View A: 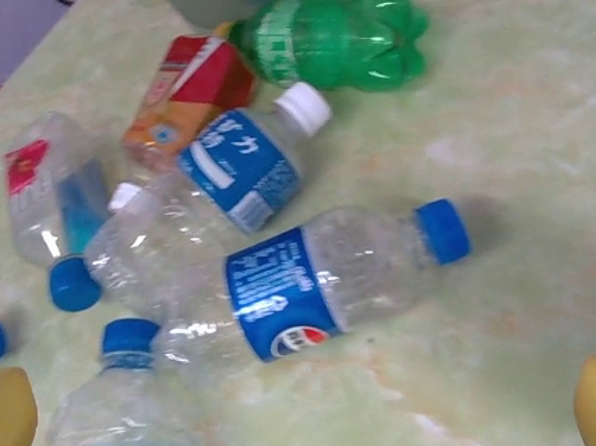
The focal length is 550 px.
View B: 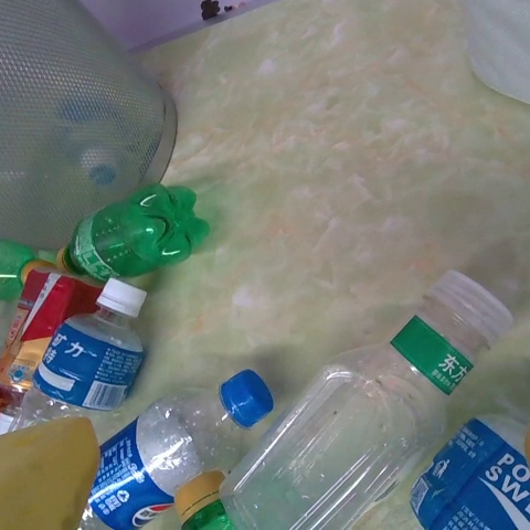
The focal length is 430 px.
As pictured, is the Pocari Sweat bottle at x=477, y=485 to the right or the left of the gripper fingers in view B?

Right.

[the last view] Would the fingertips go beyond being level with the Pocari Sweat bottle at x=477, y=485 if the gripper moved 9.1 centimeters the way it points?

Yep.

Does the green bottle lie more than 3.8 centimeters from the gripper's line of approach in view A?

Nope.

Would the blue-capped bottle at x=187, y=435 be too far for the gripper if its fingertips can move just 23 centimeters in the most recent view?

Nope.

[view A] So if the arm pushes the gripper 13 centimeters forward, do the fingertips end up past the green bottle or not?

Nope.

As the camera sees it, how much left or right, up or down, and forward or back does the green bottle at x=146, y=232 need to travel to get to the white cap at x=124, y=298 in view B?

Left by 1.7 centimeters, down by 4.7 centimeters, forward by 0.3 centimeters.

